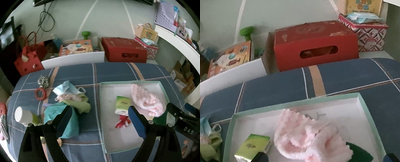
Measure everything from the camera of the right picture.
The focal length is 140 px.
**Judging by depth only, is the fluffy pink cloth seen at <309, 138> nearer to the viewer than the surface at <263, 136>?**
yep

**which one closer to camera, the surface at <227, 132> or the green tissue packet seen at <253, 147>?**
the green tissue packet seen at <253, 147>

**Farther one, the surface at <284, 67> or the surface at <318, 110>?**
the surface at <284, 67>

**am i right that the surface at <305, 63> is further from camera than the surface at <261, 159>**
yep

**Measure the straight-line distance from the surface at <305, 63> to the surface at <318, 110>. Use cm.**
27.5 centimeters

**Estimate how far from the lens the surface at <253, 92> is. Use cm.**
38.6 centimeters

